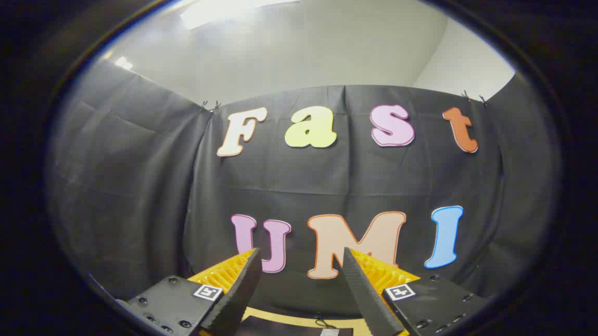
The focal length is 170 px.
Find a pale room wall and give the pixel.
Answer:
(304,50)

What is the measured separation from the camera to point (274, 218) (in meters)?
0.623

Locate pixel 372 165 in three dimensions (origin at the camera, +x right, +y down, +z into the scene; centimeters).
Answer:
(27.3, -1.6, 59.2)

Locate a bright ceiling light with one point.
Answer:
(241,3)

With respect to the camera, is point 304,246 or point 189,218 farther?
point 189,218

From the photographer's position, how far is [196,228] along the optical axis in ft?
2.296

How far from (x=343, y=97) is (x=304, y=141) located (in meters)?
0.333

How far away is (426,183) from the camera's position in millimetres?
504

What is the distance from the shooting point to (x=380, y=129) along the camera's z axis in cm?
63.5

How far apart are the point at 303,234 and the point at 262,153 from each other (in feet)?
1.417

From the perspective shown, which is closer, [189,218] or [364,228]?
[364,228]

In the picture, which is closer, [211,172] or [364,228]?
[364,228]

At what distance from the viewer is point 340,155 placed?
0.638m

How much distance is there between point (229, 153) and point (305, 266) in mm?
687

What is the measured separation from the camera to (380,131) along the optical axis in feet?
2.075

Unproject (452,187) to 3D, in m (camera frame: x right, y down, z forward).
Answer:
(0.596, 0.070, 0.460)

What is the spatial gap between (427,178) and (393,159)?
0.161m

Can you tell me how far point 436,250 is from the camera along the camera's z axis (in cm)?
40.3

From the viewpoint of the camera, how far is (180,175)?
0.768 meters
